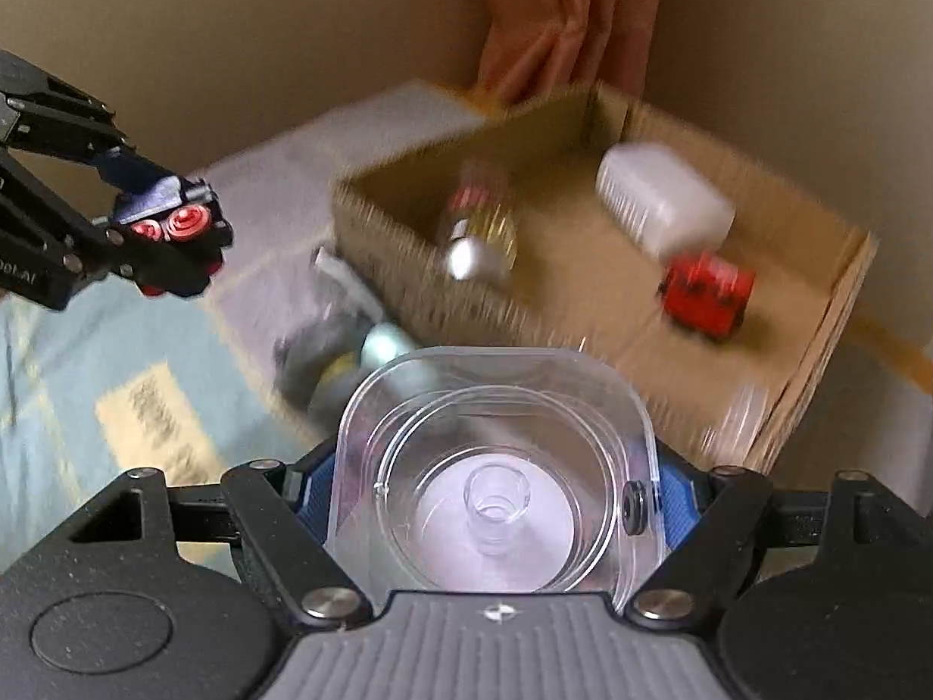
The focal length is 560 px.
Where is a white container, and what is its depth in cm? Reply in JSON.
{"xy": [659, 200], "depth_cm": 35.1}
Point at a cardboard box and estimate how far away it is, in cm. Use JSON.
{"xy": [584, 289], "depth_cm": 34.0}
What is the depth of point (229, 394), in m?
0.28
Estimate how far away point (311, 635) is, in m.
0.05
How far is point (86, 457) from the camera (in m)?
0.23
